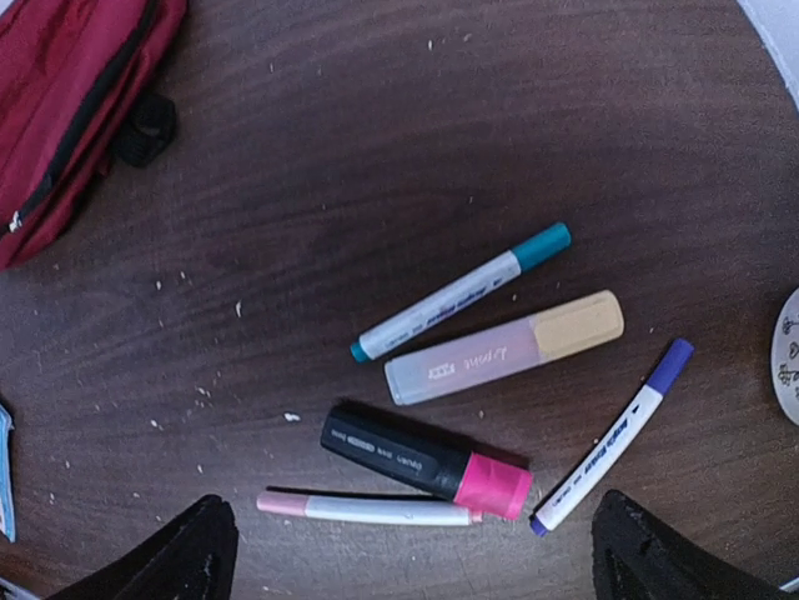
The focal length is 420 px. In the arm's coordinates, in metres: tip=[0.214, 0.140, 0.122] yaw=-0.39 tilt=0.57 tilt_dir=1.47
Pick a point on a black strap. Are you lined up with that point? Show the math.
Black strap: pixel (145, 134)
Going straight down, the gripper lands at: (453, 435)
Error right in the picture: about -0.215 m
Error up in the picture: about 0.198 m
Picture right, in the arm's axes = (cos(yaw), sin(yaw)) = (cos(-0.39), sin(-0.39)) = (0.925, -0.380)
Picture up, in the arm's axes = (-sin(yaw), cos(yaw)) = (0.380, 0.925)
Move = error right * picture right + error up * picture up = -0.215 * (0.925, -0.380) + 0.198 * (0.380, 0.925) = (-0.124, 0.265) m
Goal = tip + move = (0.214, 0.140) + (-0.124, 0.265) = (0.090, 0.405) m
Length of the move = sqrt((-0.124)^2 + 0.265^2) = 0.293 m
Lined up (within 0.02 m)? 0.293 >= 0.02, so no
